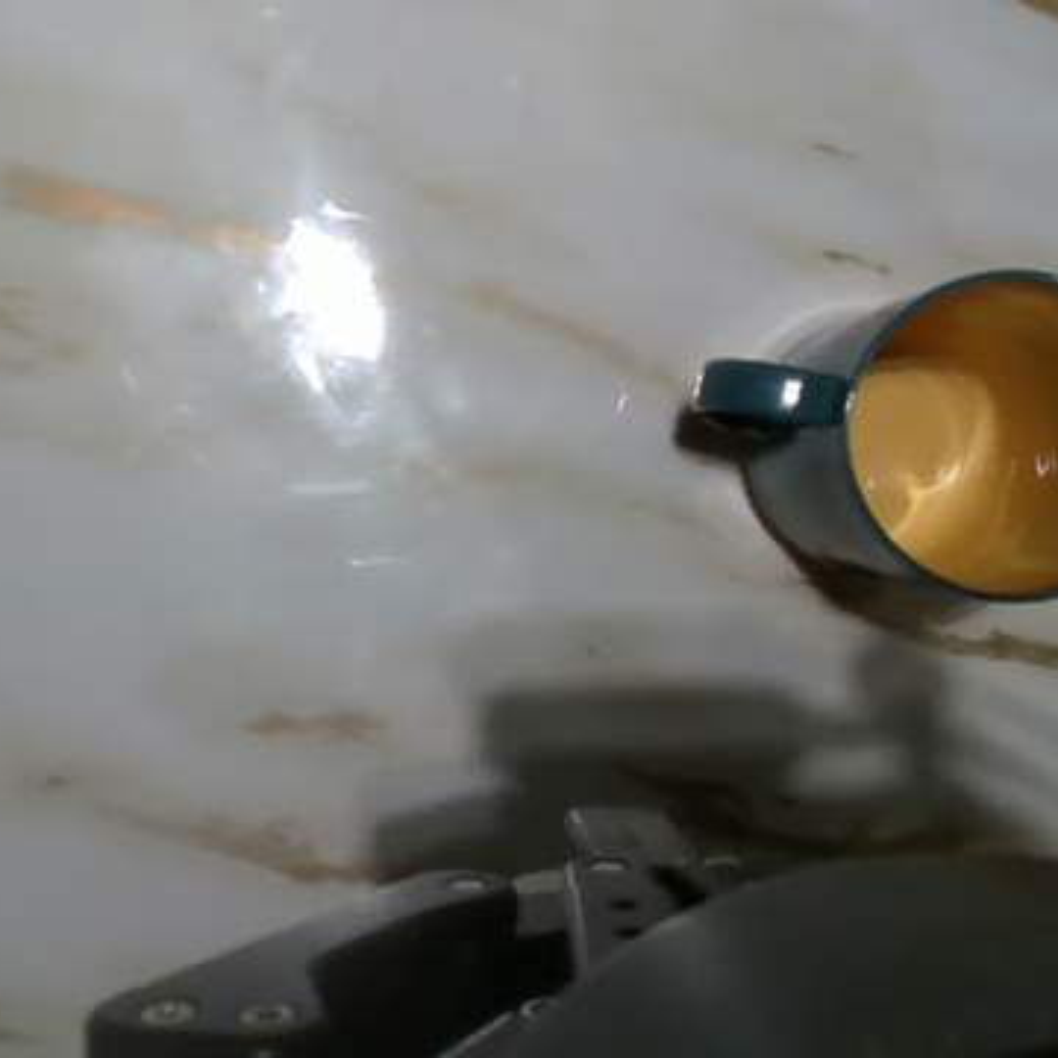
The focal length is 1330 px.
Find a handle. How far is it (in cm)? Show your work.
Location: (759, 395)
Opposite edges: (698, 390), (845, 402)
Size in the image = √((845 − 698)² + (402 − 390)²) = 147 px
Physical size ≈ 3.9 cm
Depth = focal length × physical size ÷ size in the image = 1330 × 3.9 ÷ 147 = 35.3 cm
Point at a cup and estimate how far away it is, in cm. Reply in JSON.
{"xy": [959, 468], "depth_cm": 42.6}
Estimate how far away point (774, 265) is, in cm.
42.6
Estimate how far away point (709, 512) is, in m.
0.43
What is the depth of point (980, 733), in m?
0.43
